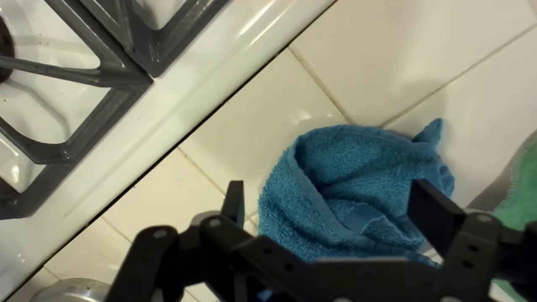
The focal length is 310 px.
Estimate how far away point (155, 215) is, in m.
0.271
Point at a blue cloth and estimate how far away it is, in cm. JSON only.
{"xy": [334, 197], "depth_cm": 20.9}
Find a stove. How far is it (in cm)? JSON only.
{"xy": [122, 68], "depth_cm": 21.2}
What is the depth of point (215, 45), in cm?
20.3
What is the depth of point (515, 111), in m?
0.186
